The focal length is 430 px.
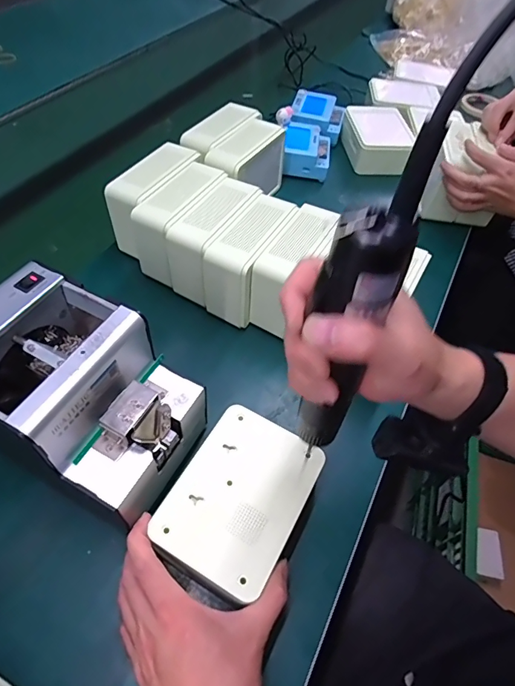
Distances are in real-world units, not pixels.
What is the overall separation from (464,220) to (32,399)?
652 millimetres

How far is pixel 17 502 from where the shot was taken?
39.0 cm

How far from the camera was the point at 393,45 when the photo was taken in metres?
1.036

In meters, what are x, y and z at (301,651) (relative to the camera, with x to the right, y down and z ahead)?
(0.035, 0.248, 0.345)

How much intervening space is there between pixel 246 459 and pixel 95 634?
17.5cm

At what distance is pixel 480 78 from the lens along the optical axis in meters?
0.948

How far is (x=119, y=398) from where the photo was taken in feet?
1.148

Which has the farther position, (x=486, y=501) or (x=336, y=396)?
(x=486, y=501)

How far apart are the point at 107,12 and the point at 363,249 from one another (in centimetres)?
118.7

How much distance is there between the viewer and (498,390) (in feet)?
0.951

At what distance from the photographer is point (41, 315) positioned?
0.364 m

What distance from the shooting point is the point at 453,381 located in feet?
0.881

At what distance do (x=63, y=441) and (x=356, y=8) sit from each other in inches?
55.55

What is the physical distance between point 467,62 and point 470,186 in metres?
0.493

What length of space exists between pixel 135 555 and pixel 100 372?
13.9 centimetres

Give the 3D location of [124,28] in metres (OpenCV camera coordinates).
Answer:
(-0.321, -0.759, 1.032)

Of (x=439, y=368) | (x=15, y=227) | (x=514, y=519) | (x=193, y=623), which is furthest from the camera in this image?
(x=514, y=519)

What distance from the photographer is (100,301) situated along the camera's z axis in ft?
1.180

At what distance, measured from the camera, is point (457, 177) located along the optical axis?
23.38 inches

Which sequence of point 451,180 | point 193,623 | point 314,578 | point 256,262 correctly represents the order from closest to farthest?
1. point 193,623
2. point 314,578
3. point 256,262
4. point 451,180

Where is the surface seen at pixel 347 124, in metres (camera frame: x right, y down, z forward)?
(0.162, -0.396, 0.776)

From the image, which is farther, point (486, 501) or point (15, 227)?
point (486, 501)

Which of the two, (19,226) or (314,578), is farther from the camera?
(19,226)
